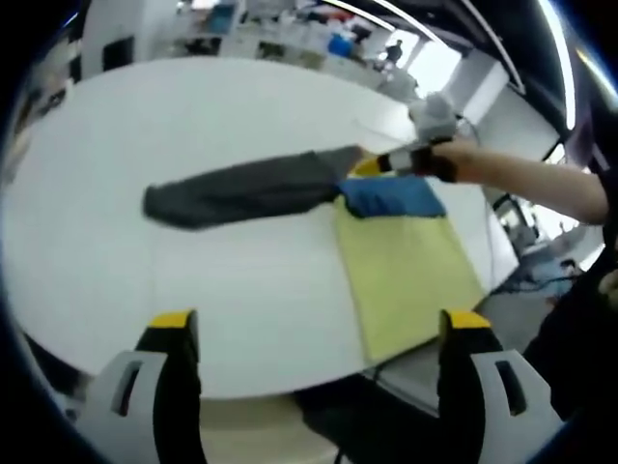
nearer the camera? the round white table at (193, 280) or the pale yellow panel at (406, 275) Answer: The round white table
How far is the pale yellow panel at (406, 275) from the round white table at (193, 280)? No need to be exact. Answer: Approximately 31cm
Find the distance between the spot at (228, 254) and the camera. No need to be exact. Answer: Approximately 23cm
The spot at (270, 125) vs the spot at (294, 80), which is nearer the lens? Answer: The spot at (270, 125)
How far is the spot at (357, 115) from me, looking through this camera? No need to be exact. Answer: Approximately 64cm
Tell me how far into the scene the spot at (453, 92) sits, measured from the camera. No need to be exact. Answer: Approximately 306cm
